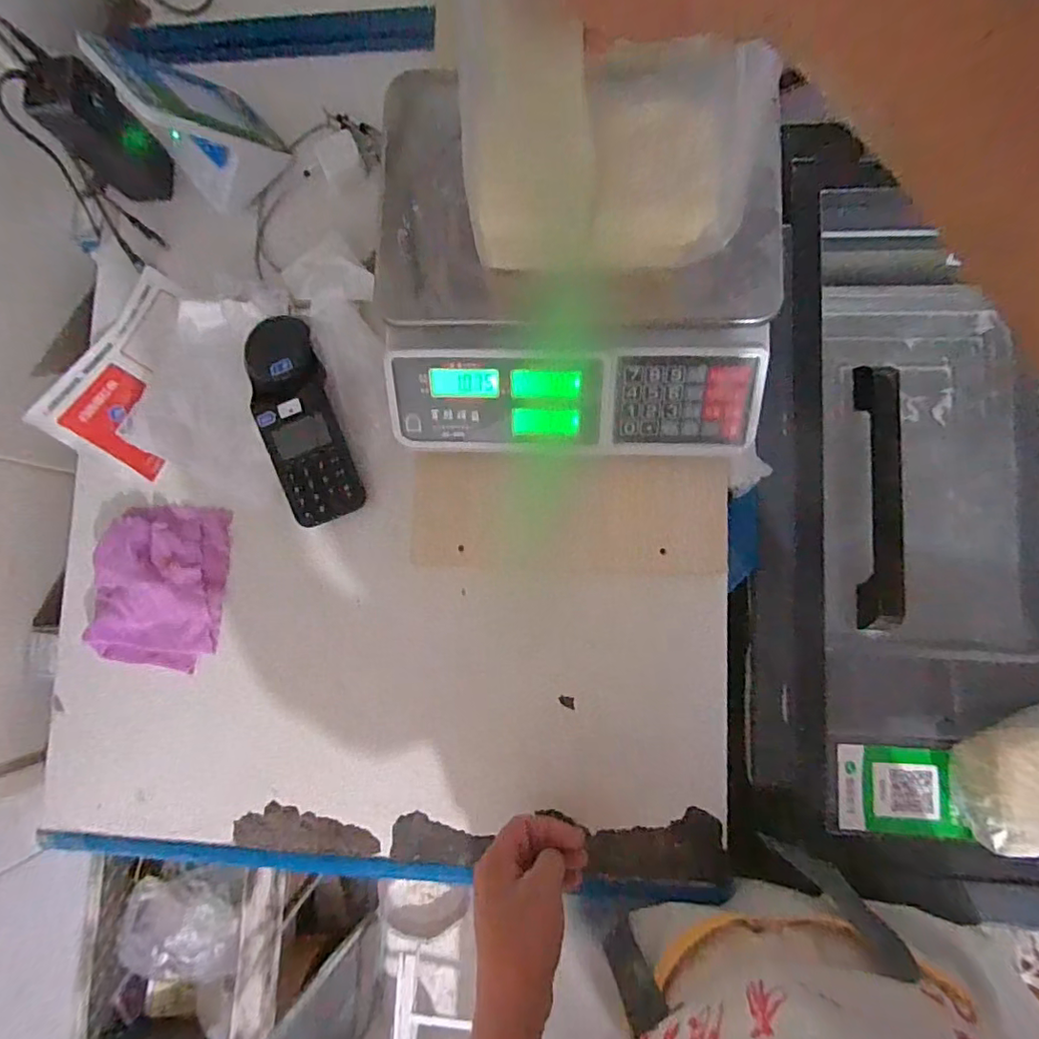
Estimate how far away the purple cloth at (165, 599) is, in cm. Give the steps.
Edges: (164, 504), (165, 669)
True span ≈ 16.6 cm
Apparent span = √((165 − 164)² + (669 − 504)²) = 165 px
Focal length ≈ 560 px
Depth = focal length × true span / apparent span = 560 × 16.6 / 165 = 56.3 cm
